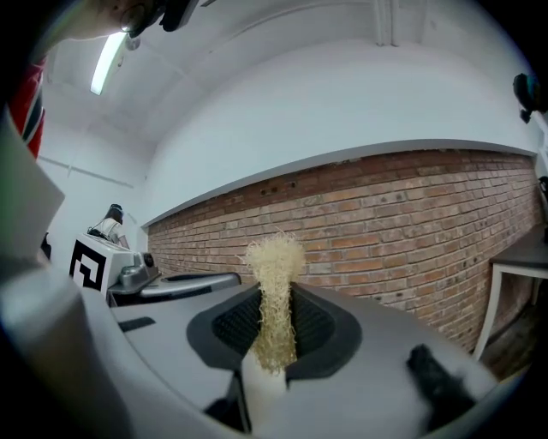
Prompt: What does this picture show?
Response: It shows a pale, bristly object in front of a black dish-like item on a grey table, in a room with a brick and white wall.

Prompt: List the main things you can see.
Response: Bristly pale object, black dish-like item, grey table, brick wall, marker box, ceiling light, second table

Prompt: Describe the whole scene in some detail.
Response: A fisheye view shows a grey work surface with a pale, fibrous, brush-like object standing out in front of a black, angular tray or dish. Behind it is a brick wall with a white wall above, and a lit tube light hangs from the white ceiling. A white box with a black square marker is on the left, and part of another table is on the right.

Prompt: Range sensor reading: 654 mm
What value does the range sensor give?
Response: 654 mm

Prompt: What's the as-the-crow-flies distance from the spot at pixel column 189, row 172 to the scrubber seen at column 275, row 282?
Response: 128.7 centimetres

